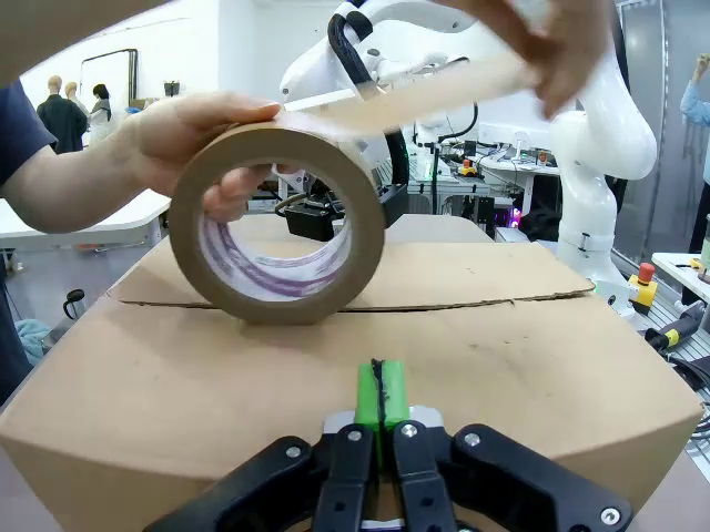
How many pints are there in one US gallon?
8 pints
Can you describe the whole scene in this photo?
A person's hands are pulling a strip from a roll of brown tape above a closed cardboard box, with a black gripper with green tips in the foreground. Behind them is a bright lab or workshop with white robot arms, tables with equipment, and some mannequins on the left. Part of another person is visible at the right edge.
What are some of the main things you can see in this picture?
Cardboard box, tape roll, hands, gripper, robot arms, tables, mannequins, emergency stop button
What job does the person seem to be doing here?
Taping a cardboard box shut
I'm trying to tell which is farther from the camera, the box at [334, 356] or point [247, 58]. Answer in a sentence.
It would be point [247, 58].
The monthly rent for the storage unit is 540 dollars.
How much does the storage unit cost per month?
The storage unit costs 540 dollars per month.
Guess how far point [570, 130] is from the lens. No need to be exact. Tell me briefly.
About 618 mm from the camera.
